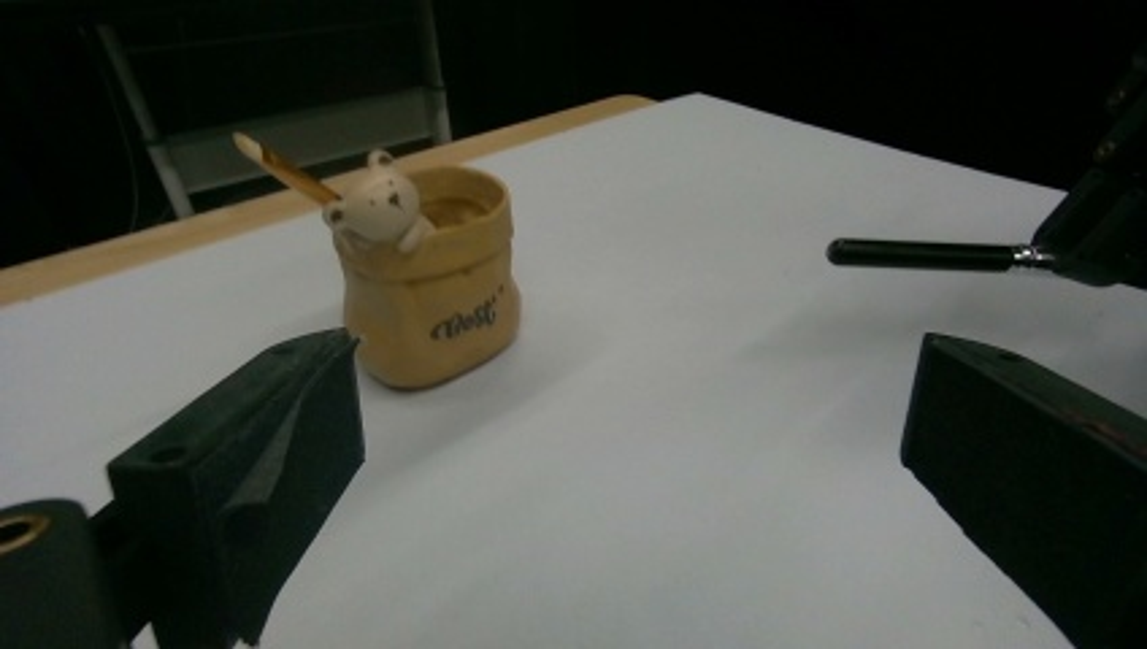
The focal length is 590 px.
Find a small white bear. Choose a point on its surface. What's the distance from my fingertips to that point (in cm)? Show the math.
Where the fingertips would meet: pixel (624, 364), depth ≈ 11.4 cm
Small white bear: pixel (377, 212), depth ≈ 21.1 cm
Ahead = object depth - fingertip depth = 21.1 - 11.4 = 9.7 cm
Right of the fingertips ≈ -8.0 cm
Down from the fingertips ≈ -4.8 cm
Distance = √(ahead² + right² + down²) = √(9.7² + (-8.0)² + (-4.8)²) = 13.5 cm
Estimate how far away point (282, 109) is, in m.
1.562
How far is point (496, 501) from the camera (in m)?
0.223
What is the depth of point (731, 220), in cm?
40.7
